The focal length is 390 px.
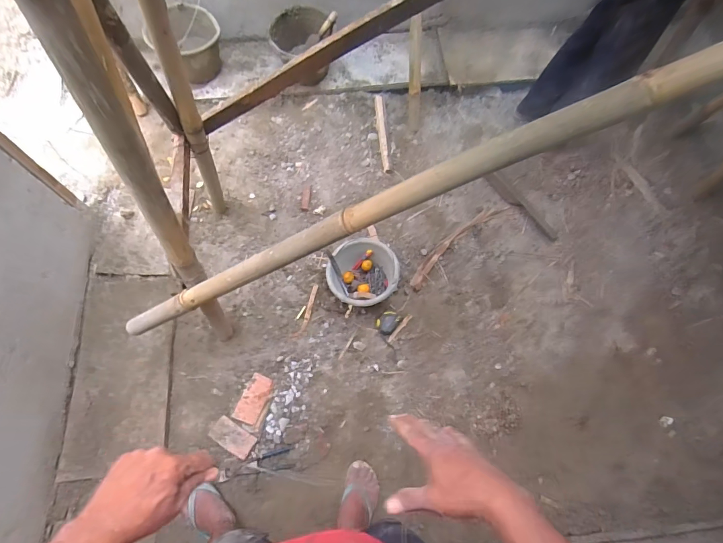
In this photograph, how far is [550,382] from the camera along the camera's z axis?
53.30 inches

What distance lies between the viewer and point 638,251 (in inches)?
61.49

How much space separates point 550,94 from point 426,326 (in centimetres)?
113.9

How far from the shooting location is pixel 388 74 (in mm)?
1847

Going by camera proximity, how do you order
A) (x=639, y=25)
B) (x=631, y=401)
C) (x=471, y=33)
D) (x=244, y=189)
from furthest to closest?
(x=471, y=33) > (x=244, y=189) > (x=631, y=401) > (x=639, y=25)

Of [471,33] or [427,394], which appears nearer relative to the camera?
[427,394]

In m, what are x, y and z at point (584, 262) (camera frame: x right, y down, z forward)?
(0.894, -0.036, 1.546)

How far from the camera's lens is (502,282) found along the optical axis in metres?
1.529

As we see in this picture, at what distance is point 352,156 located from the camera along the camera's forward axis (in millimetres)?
1758

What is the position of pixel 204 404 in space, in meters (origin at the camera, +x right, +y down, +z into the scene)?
(-0.531, 0.451, 1.307)

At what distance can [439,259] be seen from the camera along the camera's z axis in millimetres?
1569

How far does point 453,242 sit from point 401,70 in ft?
2.974

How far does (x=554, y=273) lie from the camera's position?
5.007 feet

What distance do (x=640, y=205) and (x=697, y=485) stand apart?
41.76 inches

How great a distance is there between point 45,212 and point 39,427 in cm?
67.1

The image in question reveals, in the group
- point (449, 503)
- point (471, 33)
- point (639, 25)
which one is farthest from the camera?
point (471, 33)

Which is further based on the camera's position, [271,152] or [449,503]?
[271,152]

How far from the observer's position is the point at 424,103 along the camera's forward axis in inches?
73.32

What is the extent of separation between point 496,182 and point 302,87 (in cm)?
100.2

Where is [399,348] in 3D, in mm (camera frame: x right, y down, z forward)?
(139, 281, 1409)

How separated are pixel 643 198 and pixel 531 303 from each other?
2.417 feet

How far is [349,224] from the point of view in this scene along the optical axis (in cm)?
75.2
